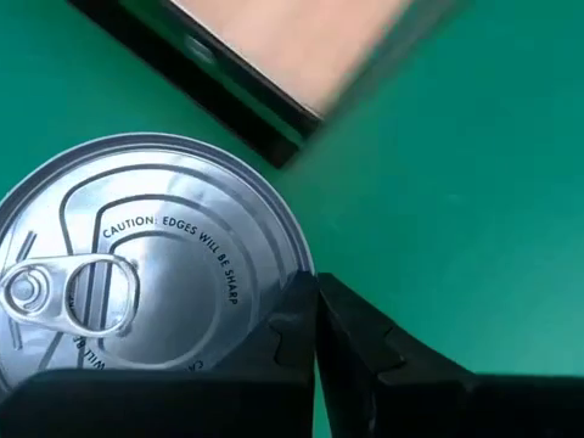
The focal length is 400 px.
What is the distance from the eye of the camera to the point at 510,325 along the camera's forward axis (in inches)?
5.76

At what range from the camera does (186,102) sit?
12.2cm

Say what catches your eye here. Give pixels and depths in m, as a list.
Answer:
- silver pull-tab lid [132, 276]: 0.100 m

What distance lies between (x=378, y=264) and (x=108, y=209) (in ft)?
0.29

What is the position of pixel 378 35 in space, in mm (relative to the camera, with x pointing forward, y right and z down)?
(137, 29, -62)

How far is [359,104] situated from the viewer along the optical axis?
13.5 cm

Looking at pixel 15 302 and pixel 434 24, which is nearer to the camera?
pixel 15 302

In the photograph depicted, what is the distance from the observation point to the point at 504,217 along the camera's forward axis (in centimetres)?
14.7

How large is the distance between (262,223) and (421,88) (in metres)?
0.08

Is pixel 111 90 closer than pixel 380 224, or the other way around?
pixel 111 90

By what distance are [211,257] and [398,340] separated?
5.5 centimetres

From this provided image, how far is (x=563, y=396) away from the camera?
37mm

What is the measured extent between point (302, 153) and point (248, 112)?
0.072ft

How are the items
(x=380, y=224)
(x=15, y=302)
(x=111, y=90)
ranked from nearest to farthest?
(x=15, y=302) → (x=111, y=90) → (x=380, y=224)

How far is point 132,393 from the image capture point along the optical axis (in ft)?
0.11

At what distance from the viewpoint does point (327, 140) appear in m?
0.13

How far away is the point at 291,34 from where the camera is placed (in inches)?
5.11

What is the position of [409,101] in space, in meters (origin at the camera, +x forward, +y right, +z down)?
(0.139, 0.040, -0.040)
